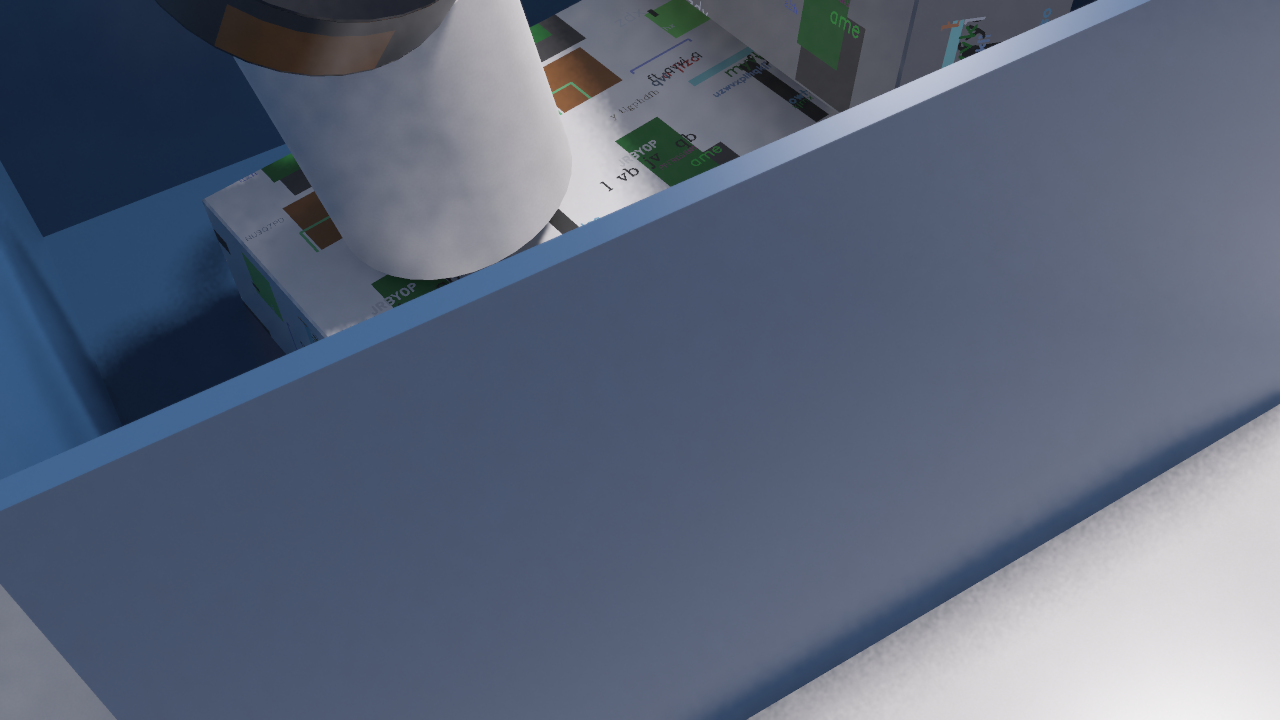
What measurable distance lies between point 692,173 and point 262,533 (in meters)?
0.260

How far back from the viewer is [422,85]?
0.335 metres

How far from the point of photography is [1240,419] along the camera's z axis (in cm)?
42.4

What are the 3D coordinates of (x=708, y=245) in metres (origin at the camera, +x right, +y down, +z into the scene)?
(0.011, -0.018, 0.202)

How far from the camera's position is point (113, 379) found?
0.449 metres

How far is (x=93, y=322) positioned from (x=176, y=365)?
4.0cm

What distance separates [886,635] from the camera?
38.6cm

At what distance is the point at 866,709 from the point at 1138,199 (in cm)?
17.3

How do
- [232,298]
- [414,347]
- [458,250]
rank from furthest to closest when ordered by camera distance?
[232,298] → [458,250] → [414,347]

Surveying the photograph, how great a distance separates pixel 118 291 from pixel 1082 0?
38.5 cm

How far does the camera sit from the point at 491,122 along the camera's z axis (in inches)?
14.09

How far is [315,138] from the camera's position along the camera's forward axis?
0.349 metres

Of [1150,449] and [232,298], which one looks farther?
[232,298]

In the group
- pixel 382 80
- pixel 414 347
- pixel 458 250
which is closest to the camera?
pixel 414 347

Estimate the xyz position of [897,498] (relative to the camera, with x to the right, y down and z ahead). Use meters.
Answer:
(0.063, 0.034, 0.316)

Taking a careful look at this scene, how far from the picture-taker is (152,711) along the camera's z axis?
0.692 ft

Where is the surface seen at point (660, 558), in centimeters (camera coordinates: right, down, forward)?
(0.4, 4.1, 27.0)

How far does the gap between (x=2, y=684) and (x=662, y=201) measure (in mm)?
296

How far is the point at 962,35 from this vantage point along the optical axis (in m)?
0.358

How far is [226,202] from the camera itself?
16.68 inches

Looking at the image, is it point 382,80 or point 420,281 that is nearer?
point 382,80

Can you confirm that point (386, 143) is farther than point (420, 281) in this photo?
No

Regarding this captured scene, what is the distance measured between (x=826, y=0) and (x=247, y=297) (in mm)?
222
